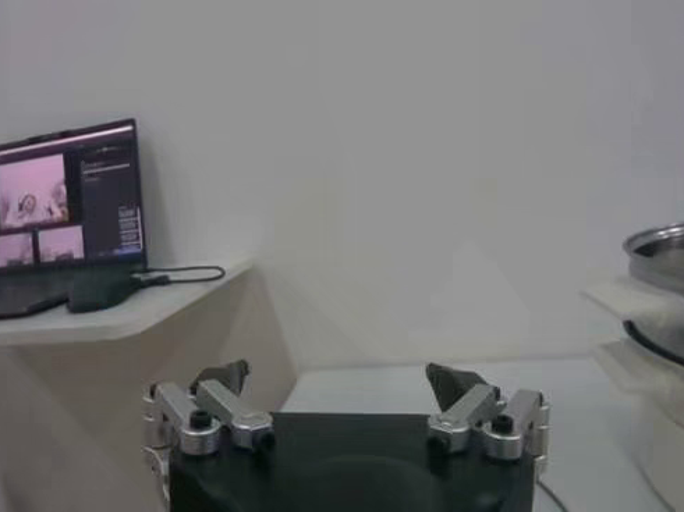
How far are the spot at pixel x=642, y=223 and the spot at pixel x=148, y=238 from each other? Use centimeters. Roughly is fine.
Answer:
Roughly 79 centimeters in a straight line.
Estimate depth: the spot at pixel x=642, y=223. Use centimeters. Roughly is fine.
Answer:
The camera is 66 centimeters from the spot at pixel x=642, y=223.
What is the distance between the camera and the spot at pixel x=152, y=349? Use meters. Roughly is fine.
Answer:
About 0.85 meters from the camera.
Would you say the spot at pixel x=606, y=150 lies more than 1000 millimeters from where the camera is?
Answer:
nope
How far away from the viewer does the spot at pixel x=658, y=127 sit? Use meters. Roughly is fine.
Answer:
Approximately 0.64 meters.
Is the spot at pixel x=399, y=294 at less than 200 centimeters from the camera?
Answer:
yep
